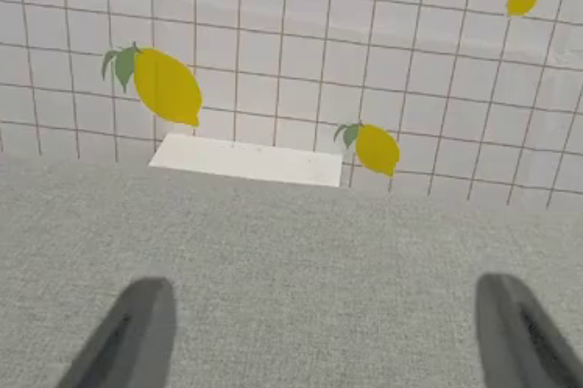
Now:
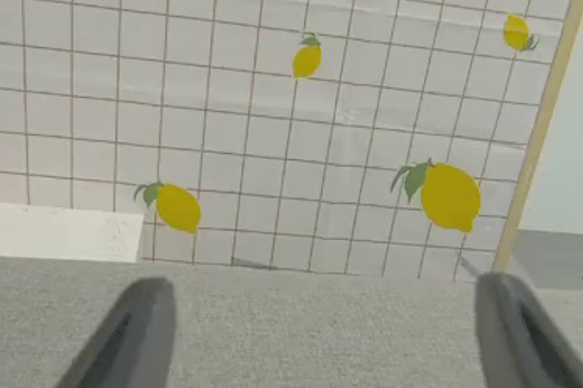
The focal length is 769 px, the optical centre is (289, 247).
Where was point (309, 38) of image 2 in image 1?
out of view
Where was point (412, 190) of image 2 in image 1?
out of view
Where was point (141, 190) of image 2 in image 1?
[341, 131]
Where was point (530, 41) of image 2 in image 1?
out of view
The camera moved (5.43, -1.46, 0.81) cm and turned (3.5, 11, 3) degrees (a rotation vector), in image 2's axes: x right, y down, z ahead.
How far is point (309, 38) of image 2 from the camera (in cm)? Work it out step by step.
Match in image 1: out of view, so can't triangulate
Depth ≈ 81.7 cm
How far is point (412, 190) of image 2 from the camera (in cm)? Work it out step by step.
Match in image 1: out of view, so can't triangulate
Depth ≈ 91.6 cm
